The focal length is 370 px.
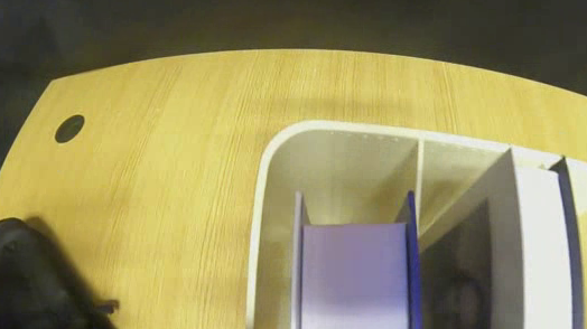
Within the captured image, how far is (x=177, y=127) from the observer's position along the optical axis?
45.2cm

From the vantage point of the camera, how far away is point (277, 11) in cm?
42.2

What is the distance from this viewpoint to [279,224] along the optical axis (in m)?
0.225

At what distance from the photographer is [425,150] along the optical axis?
197mm

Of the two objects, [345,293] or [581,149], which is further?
[581,149]

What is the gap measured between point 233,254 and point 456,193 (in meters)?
0.223

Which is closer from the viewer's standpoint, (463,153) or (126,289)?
(463,153)

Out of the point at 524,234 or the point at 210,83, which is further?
the point at 210,83

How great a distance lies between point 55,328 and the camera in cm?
26.7

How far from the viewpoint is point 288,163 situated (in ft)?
0.706

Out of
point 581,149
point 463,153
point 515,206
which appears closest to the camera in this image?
point 515,206

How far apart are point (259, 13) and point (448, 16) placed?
0.224 metres

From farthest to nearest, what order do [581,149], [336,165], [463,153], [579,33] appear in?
[581,149], [579,33], [336,165], [463,153]

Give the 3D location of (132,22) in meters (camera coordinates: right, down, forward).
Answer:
(-0.228, -0.244, 0.442)

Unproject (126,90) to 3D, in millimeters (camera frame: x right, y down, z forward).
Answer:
(-257, -147, 513)

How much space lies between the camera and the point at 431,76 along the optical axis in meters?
0.455

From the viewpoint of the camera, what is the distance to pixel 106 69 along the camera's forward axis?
55.2cm

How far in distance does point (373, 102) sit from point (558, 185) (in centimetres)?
32.3

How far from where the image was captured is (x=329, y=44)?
18.92 inches

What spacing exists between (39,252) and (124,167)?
0.524ft

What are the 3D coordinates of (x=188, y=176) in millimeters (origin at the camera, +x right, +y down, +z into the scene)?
(-120, 10, 406)

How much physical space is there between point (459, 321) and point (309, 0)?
403 millimetres

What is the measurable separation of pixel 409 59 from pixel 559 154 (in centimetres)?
24.7
